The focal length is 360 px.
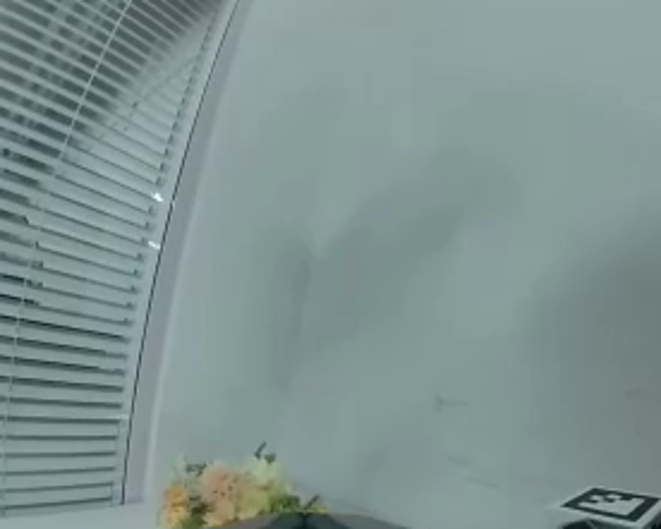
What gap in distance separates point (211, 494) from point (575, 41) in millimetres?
936

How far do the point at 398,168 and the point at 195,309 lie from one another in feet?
1.49

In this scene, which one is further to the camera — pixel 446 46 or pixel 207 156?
pixel 446 46

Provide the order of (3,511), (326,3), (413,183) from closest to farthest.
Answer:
(3,511) < (413,183) < (326,3)

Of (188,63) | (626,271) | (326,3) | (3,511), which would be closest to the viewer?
(3,511)

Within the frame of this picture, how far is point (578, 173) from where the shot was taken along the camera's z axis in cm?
51.1

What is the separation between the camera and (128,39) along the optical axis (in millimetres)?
462

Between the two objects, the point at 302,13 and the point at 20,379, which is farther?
the point at 302,13

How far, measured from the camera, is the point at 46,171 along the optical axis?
1.233ft

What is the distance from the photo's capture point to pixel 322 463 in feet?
1.96

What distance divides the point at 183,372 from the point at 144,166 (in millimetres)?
308

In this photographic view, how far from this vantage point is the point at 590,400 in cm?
41.2

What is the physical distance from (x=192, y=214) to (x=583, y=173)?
602mm

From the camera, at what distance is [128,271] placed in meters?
0.46

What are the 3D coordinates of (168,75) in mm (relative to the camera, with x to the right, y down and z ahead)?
(-243, -300, 516)

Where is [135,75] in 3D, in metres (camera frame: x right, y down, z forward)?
(-0.275, -0.284, 0.472)

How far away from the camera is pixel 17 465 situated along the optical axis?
29.9 cm

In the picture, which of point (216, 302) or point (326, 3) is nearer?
point (216, 302)

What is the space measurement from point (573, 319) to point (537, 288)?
0.227 ft

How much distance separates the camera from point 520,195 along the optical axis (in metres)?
0.55

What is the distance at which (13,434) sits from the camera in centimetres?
30.4

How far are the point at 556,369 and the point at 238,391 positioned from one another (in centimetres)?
50.4

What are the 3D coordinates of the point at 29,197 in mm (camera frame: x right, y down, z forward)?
(-353, -95, 359)
